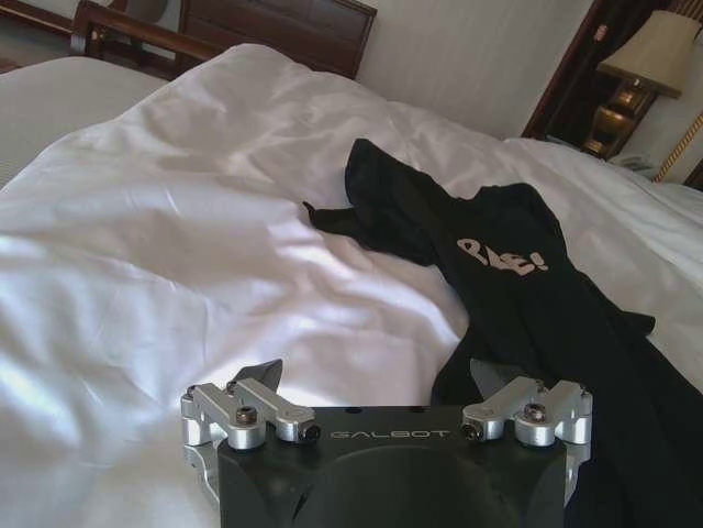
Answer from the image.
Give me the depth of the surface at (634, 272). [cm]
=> 79.4 cm
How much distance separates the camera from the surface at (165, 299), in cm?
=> 30.2 cm
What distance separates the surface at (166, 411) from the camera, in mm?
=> 277 mm
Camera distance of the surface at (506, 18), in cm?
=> 320.7 cm
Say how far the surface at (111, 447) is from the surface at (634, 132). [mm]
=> 3040 mm
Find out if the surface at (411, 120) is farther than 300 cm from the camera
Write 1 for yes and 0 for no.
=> 0
